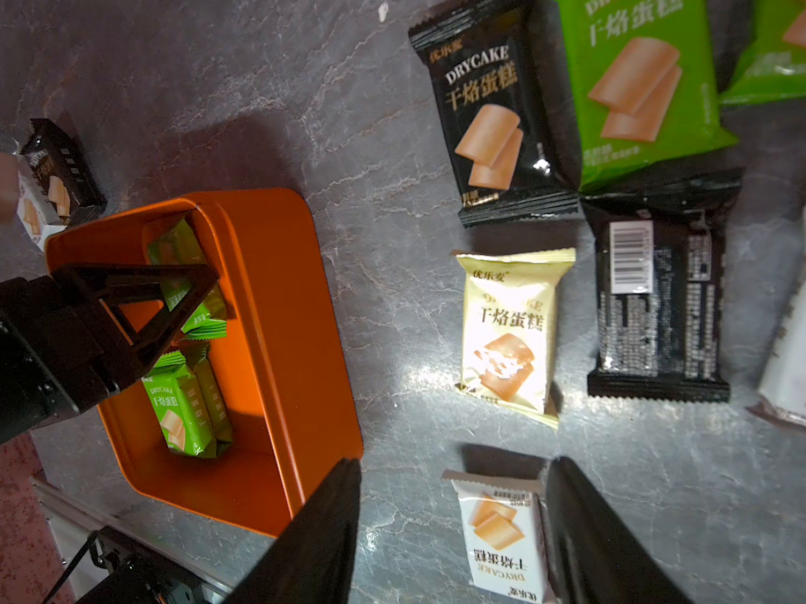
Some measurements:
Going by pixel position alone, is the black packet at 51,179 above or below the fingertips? Above
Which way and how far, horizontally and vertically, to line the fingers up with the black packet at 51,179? Left: 0.33 metres; up: 0.02 metres
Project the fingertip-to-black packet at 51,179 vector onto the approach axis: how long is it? 0.24 metres
